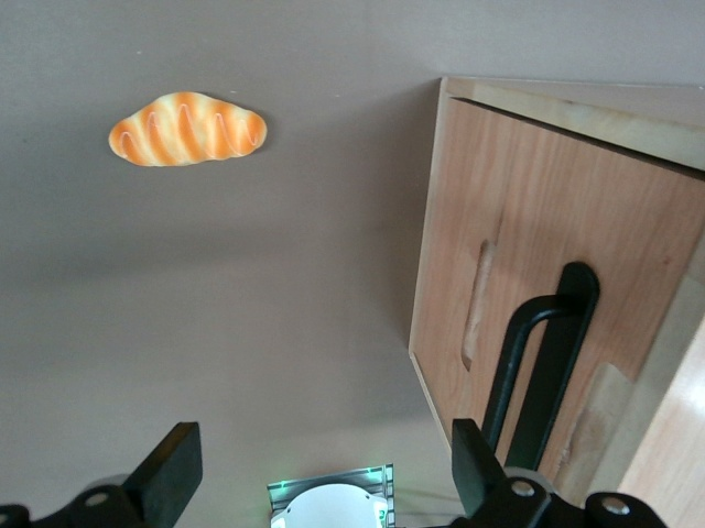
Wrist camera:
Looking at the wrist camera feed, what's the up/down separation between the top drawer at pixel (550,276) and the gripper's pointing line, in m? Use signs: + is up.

+0.033

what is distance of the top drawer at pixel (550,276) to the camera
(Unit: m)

0.256

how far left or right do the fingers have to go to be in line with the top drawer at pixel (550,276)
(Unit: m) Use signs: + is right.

+0.129

